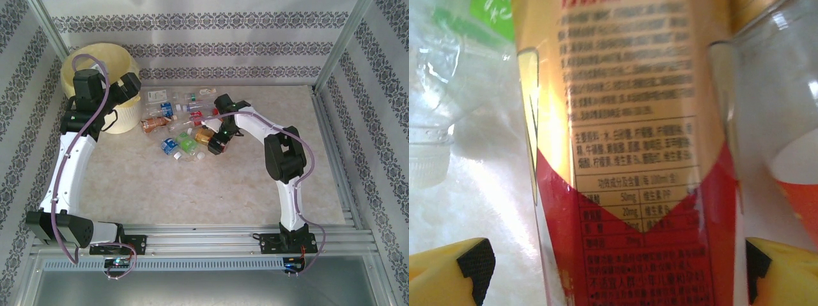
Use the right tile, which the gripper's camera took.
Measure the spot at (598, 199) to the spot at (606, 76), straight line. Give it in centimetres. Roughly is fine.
Approximately 3 cm.
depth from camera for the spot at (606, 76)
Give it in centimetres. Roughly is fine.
6 cm, roughly.
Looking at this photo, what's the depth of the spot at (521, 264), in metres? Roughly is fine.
Around 0.14 m.
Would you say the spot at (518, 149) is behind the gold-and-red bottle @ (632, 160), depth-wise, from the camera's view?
yes
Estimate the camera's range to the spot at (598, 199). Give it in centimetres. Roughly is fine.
That's 6 cm.
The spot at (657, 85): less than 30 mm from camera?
no
